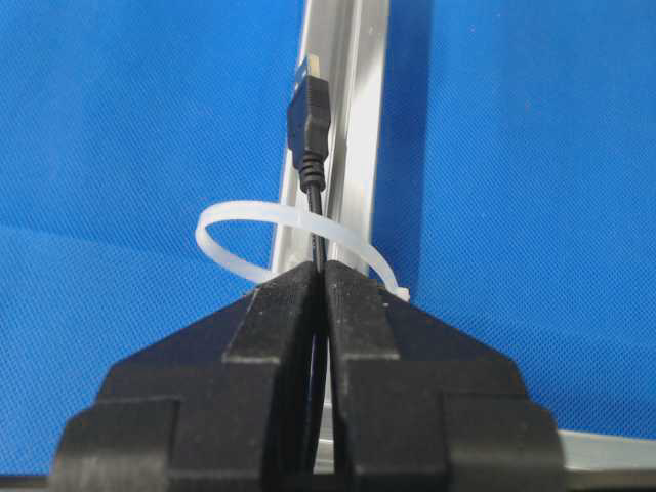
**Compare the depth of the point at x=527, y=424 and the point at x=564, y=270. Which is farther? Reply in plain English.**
Of the pair the point at x=527, y=424 and the point at x=564, y=270, the one farther out is the point at x=564, y=270.

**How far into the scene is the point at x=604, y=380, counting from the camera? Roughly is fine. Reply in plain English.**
From the lens, the point at x=604, y=380 is about 9 in away.

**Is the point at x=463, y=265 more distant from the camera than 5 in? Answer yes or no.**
yes

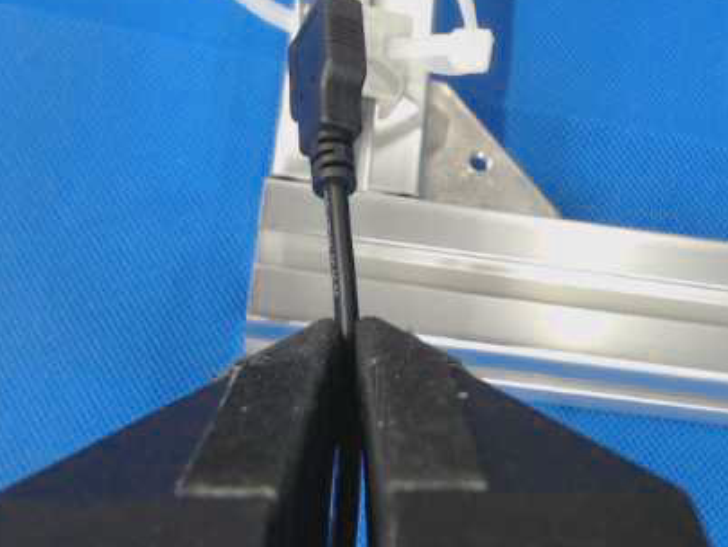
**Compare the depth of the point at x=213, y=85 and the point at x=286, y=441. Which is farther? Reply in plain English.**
Of the pair the point at x=213, y=85 and the point at x=286, y=441, the one farther out is the point at x=213, y=85.

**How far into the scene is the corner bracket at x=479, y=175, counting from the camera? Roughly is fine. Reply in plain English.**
From the lens, the corner bracket at x=479, y=175 is about 9 in away.

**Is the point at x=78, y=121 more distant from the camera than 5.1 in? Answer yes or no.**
yes

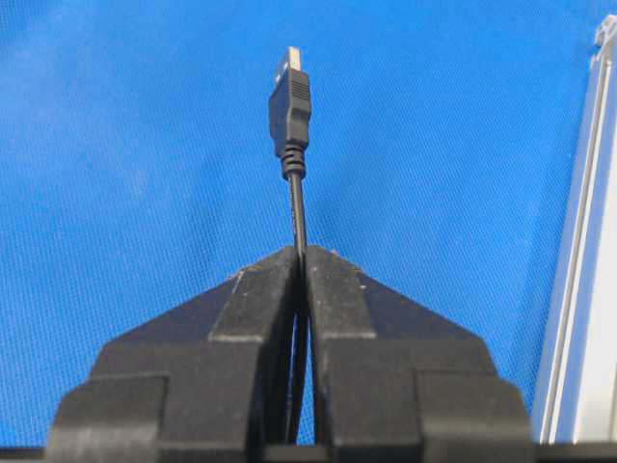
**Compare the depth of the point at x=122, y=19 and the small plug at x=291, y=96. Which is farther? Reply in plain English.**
Of the pair the point at x=122, y=19 and the small plug at x=291, y=96, the one farther out is the point at x=122, y=19.

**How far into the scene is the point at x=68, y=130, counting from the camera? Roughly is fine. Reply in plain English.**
From the lens, the point at x=68, y=130 is about 9 in away.

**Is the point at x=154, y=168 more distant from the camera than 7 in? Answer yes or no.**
yes

